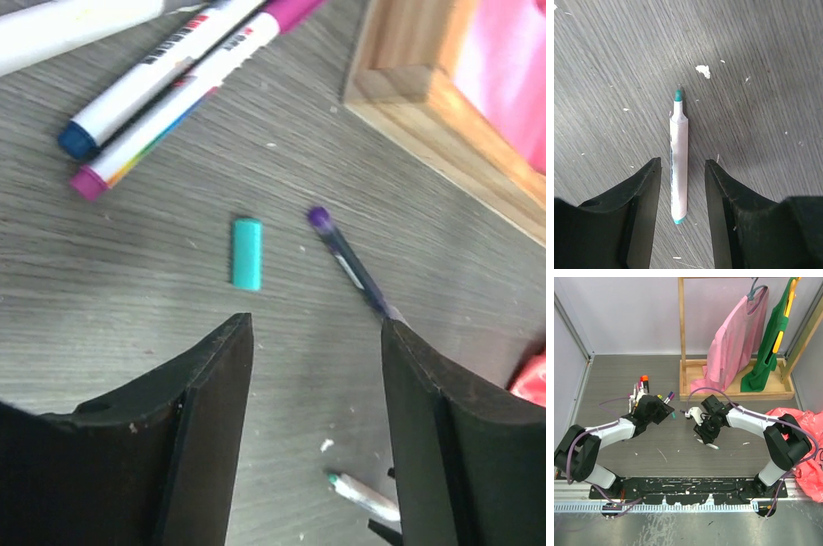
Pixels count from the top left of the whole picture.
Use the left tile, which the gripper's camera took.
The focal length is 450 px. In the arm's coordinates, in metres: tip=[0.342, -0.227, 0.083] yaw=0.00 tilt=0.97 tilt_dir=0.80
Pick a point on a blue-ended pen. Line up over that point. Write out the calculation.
Blue-ended pen: pixel (151, 80)
Going straight down, the gripper lands at: (209, 287)
Offset right in the picture ≈ -0.025 m
Offset up in the picture ≈ 0.079 m
Picture right, in the arm's axes = (cos(yaw), sin(yaw)) = (cos(0.00), sin(0.00)) = (1.000, 0.000)
Picture up, in the arm's axes = (-sin(yaw), cos(yaw)) = (0.000, 1.000)
Move = offset right × picture right + offset up × picture up = -0.025 × (1.000, 0.000) + 0.079 × (0.000, 1.000) = (-0.025, 0.079) m
Goal = tip + move = (0.342, -0.227) + (-0.025, 0.079) = (0.317, -0.148) m
Length of the move = √((-0.025)² + 0.079²) = 0.083 m
Lined up already (within 0.02 m)? 0.083 ≥ 0.02, so no
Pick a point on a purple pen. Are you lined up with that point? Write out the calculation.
Purple pen: pixel (348, 261)
Going straight down, the gripper lands at: (209, 287)
Offset right in the picture ≈ 0.081 m
Offset up in the picture ≈ 0.001 m
Picture right, in the arm's axes = (cos(yaw), sin(yaw)) = (cos(0.00), sin(0.00)) = (1.000, 0.000)
Picture up, in the arm's axes = (-sin(yaw), cos(yaw)) = (0.000, 1.000)
Move = offset right × picture right + offset up × picture up = 0.081 × (1.000, 0.000) + 0.001 × (0.000, 1.000) = (0.081, 0.001) m
Goal = tip + move = (0.342, -0.227) + (0.081, 0.001) = (0.423, -0.226) m
Length of the move = √(0.081² + 0.001²) = 0.081 m
Lined up (within 0.02 m)? 0.081 ≥ 0.02, so no
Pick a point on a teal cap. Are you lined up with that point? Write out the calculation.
Teal cap: pixel (247, 252)
Going straight down, the gripper lands at: (209, 287)
Offset right in the picture ≈ 0.014 m
Offset up in the picture ≈ 0.015 m
Picture right, in the arm's axes = (cos(yaw), sin(yaw)) = (cos(0.00), sin(0.00)) = (1.000, 0.000)
Picture up, in the arm's axes = (-sin(yaw), cos(yaw)) = (0.000, 1.000)
Move = offset right × picture right + offset up × picture up = 0.014 × (1.000, 0.000) + 0.015 × (0.000, 1.000) = (0.014, 0.015) m
Goal = tip + move = (0.342, -0.227) + (0.014, 0.015) = (0.356, -0.212) m
Length of the move = √(0.014² + 0.015²) = 0.021 m
Lined up (within 0.02 m)? 0.021 ≥ 0.02, so no
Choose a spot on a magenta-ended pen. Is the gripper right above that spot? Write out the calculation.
Magenta-ended pen: pixel (174, 115)
Going straight down, the gripper lands at: (209, 287)
Offset right in the picture ≈ -0.018 m
Offset up in the picture ≈ 0.068 m
Picture right, in the arm's axes = (cos(yaw), sin(yaw)) = (cos(0.00), sin(0.00)) = (1.000, 0.000)
Picture up, in the arm's axes = (-sin(yaw), cos(yaw)) = (0.000, 1.000)
Move = offset right × picture right + offset up × picture up = -0.018 × (1.000, 0.000) + 0.068 × (0.000, 1.000) = (-0.018, 0.068) m
Goal = tip + move = (0.342, -0.227) + (-0.018, 0.068) = (0.324, -0.159) m
Length of the move = √((-0.018)² + 0.068²) = 0.070 m
Lined up (within 0.02 m)? 0.070 ≥ 0.02, so no
